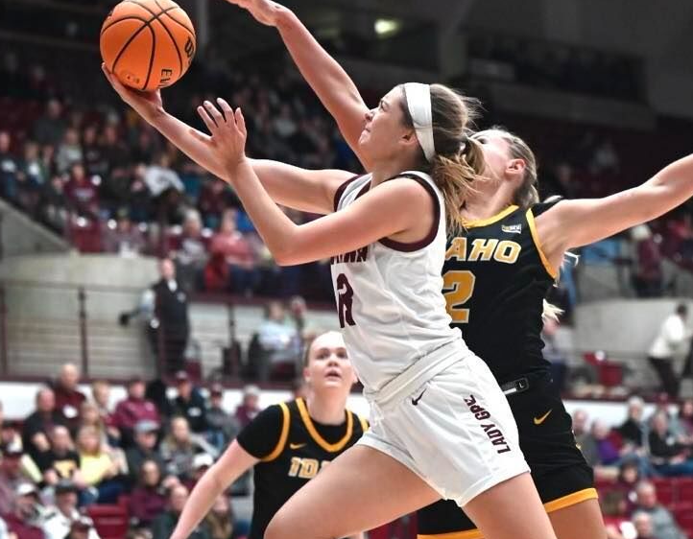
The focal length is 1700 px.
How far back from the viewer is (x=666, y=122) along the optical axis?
36.4 m

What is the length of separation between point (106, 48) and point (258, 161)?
75 centimetres

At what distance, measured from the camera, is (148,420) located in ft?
53.9

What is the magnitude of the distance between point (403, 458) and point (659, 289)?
21372 mm

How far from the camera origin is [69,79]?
88.6ft

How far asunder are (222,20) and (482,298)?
25.0 metres

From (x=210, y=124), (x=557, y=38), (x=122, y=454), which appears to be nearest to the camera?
(x=210, y=124)

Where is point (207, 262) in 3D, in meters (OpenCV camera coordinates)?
(-1.72, -0.09, 21.08)

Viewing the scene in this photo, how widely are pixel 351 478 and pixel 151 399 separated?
11.8 meters

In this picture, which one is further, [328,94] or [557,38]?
[557,38]

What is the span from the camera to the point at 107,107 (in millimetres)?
25315

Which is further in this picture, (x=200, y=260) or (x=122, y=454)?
(x=200, y=260)

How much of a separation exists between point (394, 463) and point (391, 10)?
30834 millimetres

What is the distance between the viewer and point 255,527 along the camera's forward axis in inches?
293

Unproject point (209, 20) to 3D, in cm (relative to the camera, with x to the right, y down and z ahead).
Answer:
(-246, -448, 3046)

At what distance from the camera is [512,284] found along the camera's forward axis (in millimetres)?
6158

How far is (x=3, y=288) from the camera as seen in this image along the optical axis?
1934cm

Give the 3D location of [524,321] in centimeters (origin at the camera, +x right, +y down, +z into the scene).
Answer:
(65, 19, 619)

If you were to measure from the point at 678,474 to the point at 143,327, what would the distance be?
6576 millimetres

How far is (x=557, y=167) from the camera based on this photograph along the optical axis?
3042 centimetres

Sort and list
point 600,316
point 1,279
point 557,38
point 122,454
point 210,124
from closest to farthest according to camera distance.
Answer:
point 210,124 → point 122,454 → point 1,279 → point 600,316 → point 557,38

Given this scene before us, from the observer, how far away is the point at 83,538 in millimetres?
12838

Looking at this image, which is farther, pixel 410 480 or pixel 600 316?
pixel 600 316
